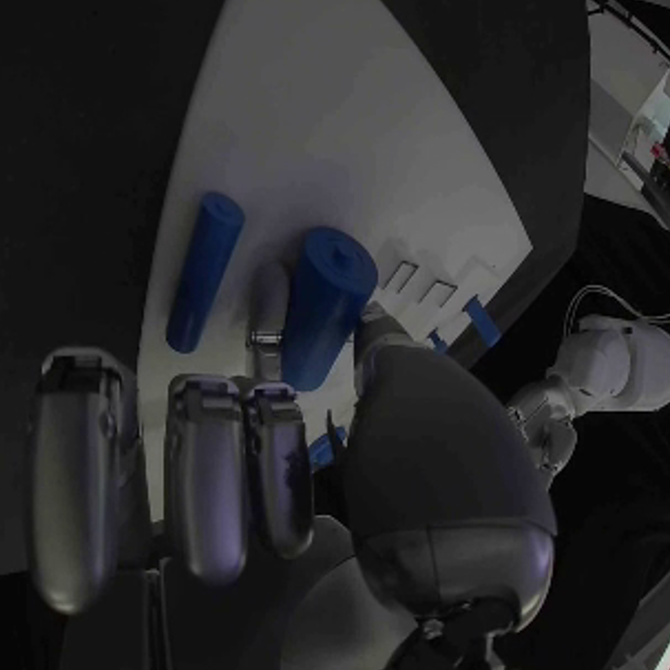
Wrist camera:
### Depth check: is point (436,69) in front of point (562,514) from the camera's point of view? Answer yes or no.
yes

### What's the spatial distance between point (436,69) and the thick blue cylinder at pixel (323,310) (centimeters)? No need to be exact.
9

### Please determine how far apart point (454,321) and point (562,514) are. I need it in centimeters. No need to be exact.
91

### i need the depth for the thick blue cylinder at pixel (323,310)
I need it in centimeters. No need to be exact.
11

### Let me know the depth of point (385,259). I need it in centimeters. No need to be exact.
16

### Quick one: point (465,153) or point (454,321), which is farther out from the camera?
point (454,321)

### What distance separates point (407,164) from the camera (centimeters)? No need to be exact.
13

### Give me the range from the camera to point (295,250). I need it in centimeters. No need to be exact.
12

